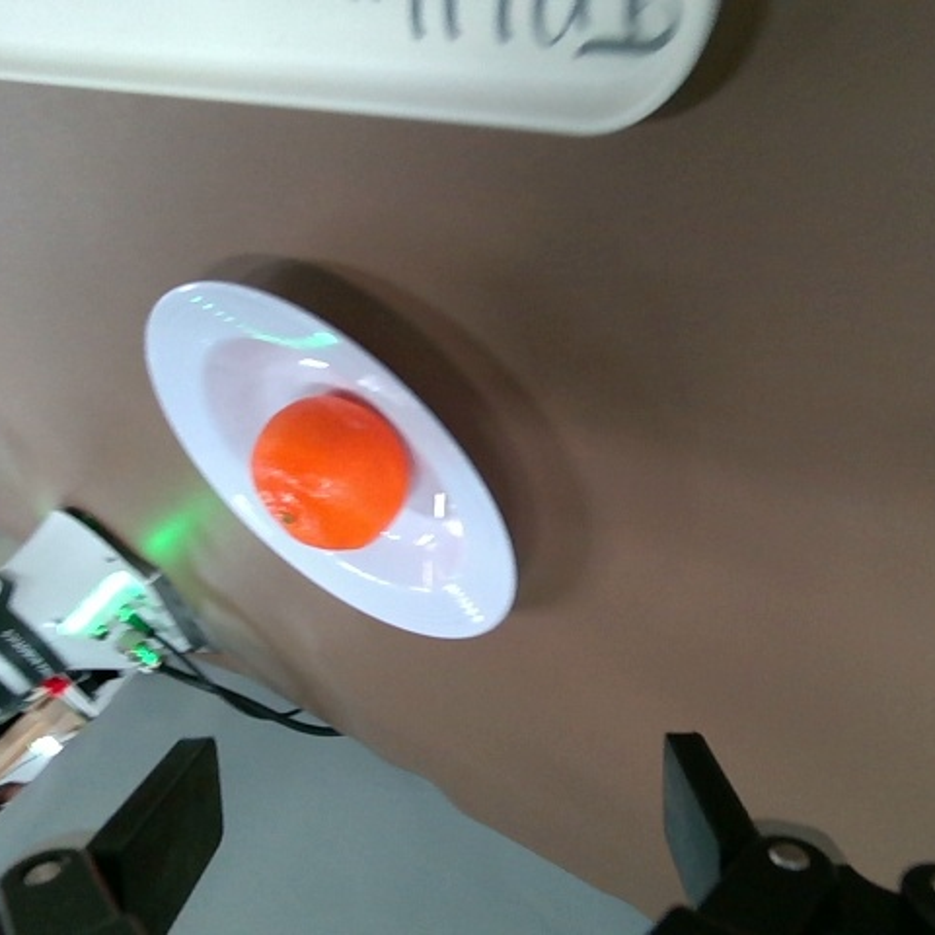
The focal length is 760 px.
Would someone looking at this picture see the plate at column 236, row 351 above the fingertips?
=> Yes.
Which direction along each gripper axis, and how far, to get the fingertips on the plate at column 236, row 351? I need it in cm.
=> In the end effector's own frame, reaching the plate at column 236, row 351 takes a move of 10.7 cm to the left, 9.3 cm up and 19.9 cm forward.
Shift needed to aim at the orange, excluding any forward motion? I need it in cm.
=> Move the gripper 5.8 cm to the left and 4.4 cm up.
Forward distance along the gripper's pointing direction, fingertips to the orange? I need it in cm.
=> 16.9 cm or so.
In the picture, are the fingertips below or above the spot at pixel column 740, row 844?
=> The fingertips appear above the spot at pixel column 740, row 844 in the picture.
